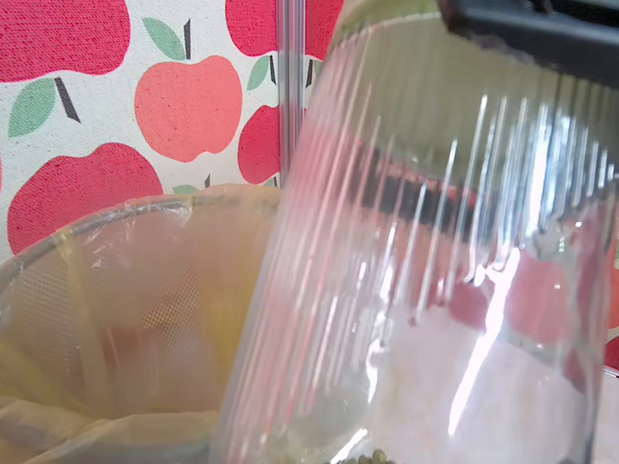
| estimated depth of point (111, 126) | 534 millimeters |
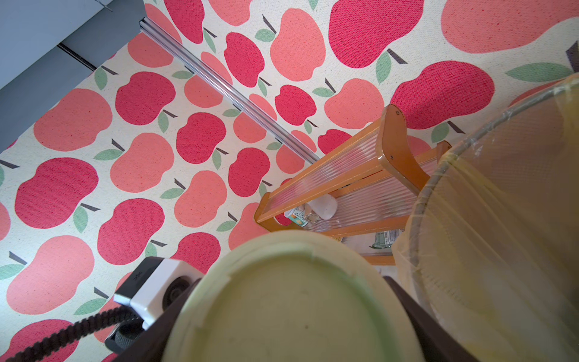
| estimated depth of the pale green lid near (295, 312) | 70 millimeters |
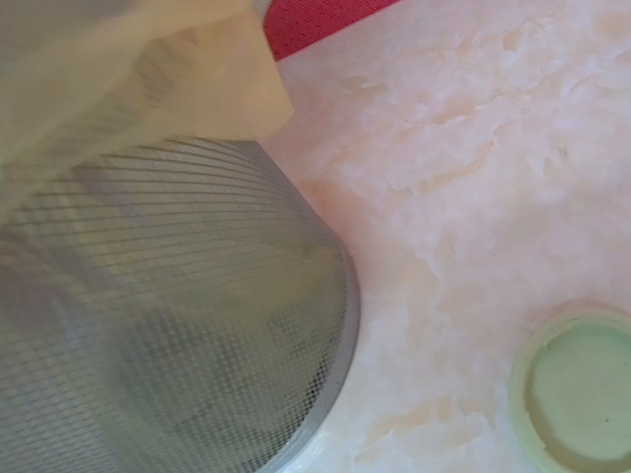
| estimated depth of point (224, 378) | 204 millimeters |
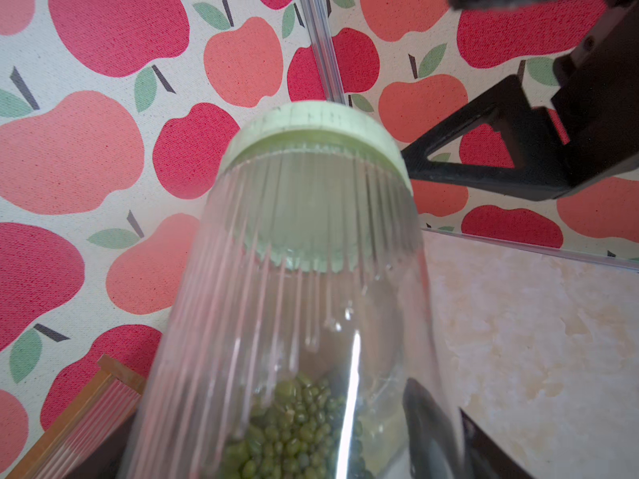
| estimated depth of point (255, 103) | 545 millimeters |
